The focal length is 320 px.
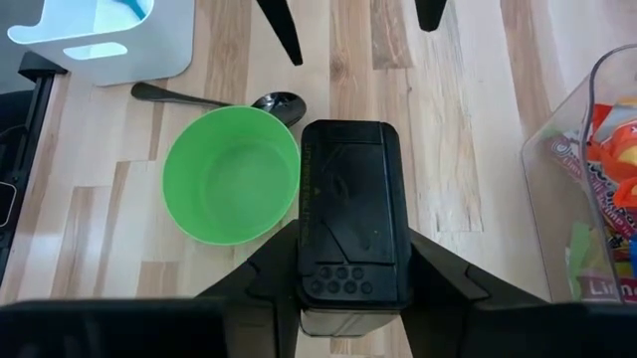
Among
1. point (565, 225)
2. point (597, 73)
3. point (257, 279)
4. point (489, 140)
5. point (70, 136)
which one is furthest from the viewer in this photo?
point (70, 136)

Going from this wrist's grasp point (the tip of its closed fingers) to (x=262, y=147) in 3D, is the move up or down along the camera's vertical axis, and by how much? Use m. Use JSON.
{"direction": "up", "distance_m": 0.049}

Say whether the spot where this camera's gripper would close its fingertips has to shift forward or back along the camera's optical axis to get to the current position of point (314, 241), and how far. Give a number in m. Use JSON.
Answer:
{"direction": "back", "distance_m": 0.025}

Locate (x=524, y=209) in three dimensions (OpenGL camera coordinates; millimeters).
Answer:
(175, -26, -274)

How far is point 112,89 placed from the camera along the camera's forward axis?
357 mm

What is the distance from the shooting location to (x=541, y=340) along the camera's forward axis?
4.2 cm

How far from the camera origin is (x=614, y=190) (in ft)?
0.630

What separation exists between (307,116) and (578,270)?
25.0cm

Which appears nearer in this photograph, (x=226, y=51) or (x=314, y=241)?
(x=314, y=241)

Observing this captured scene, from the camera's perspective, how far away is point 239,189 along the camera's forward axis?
0.306 metres

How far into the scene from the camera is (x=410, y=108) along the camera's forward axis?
0.310m

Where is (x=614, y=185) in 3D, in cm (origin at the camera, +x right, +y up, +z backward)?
(17.8, -0.4, -19.3)

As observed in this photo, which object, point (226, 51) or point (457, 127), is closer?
point (457, 127)

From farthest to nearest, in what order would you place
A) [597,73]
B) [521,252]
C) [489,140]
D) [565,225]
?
[489,140]
[521,252]
[565,225]
[597,73]

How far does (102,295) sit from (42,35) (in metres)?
0.256

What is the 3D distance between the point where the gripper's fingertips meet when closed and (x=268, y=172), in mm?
207

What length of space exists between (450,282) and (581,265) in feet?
0.729

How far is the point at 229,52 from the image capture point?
1.155 feet

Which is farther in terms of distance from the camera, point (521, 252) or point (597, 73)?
point (521, 252)

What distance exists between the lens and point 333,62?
33.3 centimetres

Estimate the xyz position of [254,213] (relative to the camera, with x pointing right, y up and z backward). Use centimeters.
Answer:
(-5.9, -3.1, -29.7)

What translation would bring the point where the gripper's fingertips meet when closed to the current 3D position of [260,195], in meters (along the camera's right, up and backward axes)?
(-0.065, 0.003, -0.192)

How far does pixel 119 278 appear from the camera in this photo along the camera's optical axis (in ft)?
0.980

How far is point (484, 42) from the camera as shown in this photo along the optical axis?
31.9cm

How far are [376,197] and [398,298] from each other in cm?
2.7

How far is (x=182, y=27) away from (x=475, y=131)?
0.308 metres

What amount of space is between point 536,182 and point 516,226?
4.4 cm
